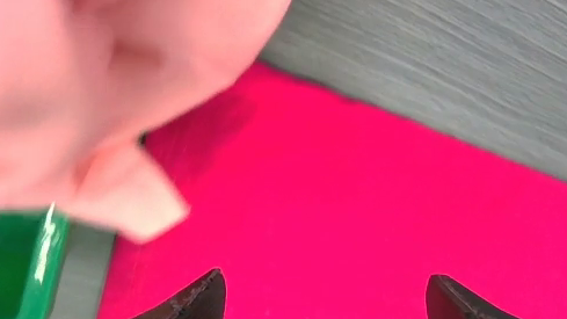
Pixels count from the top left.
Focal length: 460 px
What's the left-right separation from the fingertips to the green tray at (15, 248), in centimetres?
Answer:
left: 18.0
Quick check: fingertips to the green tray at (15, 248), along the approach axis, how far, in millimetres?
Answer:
73
